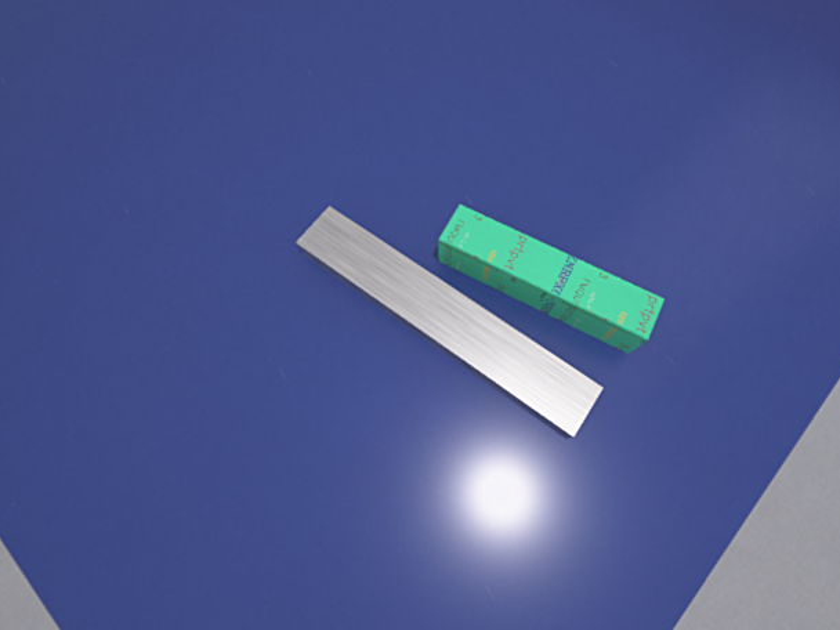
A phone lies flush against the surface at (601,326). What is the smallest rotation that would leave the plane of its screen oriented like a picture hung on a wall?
0°
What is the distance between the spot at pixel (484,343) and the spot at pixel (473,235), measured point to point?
6.3 cm
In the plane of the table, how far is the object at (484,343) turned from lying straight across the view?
37°
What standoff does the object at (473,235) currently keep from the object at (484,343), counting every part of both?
1.5 cm
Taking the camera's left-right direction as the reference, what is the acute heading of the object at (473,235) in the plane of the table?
29°
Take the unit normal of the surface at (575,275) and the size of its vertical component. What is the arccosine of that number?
0°
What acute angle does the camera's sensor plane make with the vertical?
71°
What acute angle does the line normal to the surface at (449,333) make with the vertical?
0°
